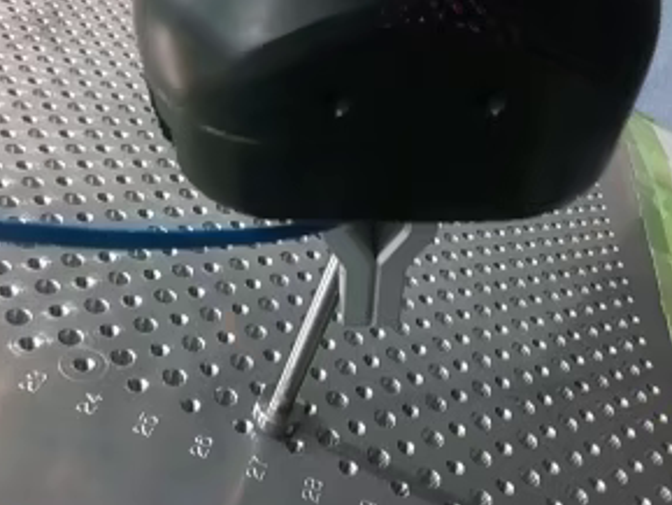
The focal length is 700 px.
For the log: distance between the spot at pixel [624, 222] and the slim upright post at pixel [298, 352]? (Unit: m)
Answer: 0.360 metres
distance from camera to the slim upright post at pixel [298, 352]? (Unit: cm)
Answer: 23.4 centimetres
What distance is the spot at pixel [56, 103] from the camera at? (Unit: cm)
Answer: 38.4 centimetres
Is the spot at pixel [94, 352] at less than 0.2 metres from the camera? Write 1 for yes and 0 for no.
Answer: 0
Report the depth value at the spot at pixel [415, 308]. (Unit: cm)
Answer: 34.0 centimetres
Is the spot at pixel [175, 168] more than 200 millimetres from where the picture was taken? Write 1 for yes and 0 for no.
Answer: 1
